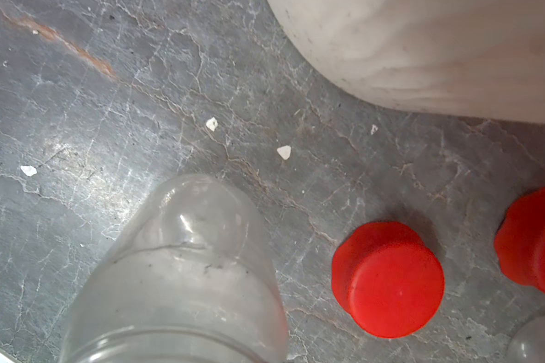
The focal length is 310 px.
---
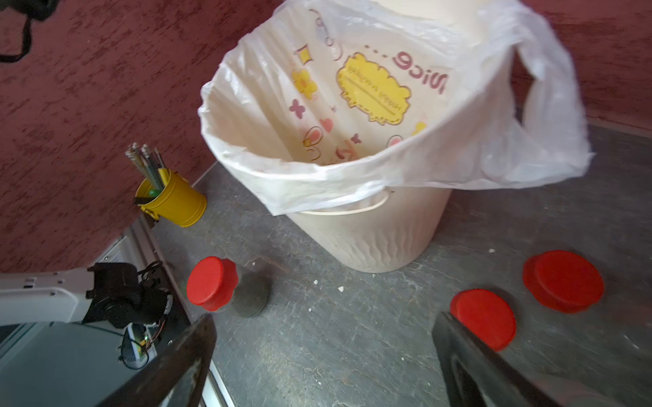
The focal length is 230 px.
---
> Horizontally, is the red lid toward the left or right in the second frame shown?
right
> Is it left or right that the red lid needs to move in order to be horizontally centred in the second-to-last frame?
left
